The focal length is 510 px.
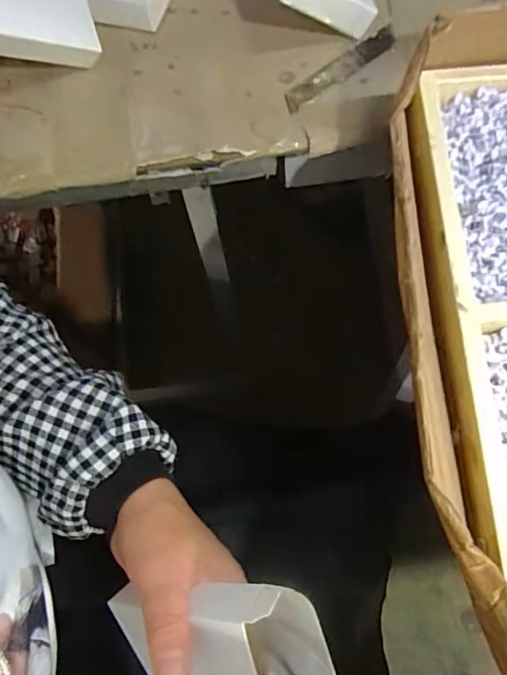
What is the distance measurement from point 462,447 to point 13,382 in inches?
10.23

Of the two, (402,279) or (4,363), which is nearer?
(402,279)

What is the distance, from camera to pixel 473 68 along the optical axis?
334mm

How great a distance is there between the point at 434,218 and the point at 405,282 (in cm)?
4.9

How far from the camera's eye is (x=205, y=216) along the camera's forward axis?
20.79 inches

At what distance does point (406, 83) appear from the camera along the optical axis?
30.9cm

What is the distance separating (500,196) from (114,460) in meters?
0.262

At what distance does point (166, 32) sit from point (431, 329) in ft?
1.010

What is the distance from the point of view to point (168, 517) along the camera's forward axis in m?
0.267

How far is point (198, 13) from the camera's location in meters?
0.427

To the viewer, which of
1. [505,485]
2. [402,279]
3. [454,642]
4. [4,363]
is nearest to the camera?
[505,485]

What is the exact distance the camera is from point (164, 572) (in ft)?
0.782

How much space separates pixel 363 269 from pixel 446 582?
2.216ft

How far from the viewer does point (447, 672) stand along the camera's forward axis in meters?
0.845

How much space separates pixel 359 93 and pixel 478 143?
97 millimetres

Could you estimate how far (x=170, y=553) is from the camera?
0.247m

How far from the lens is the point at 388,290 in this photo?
1.147m

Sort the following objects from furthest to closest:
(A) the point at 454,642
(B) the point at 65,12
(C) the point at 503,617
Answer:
1. (A) the point at 454,642
2. (B) the point at 65,12
3. (C) the point at 503,617

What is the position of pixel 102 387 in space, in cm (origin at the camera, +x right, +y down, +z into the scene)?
(-8.8, 3.1, 30.1)

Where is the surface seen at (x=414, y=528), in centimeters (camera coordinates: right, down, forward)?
(31.5, 37.6, 94.6)

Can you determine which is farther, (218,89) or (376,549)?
(376,549)

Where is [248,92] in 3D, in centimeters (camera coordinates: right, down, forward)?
(-0.2, -16.6, 38.7)

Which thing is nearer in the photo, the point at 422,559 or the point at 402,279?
the point at 402,279
